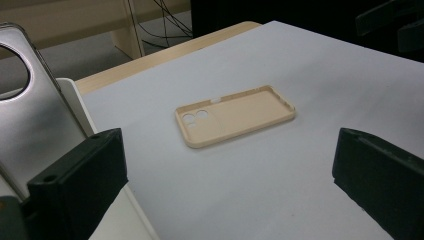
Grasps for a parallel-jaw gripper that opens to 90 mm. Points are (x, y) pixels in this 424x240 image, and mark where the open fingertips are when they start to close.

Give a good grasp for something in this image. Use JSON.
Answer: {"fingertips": [[237, 128], [246, 138]]}

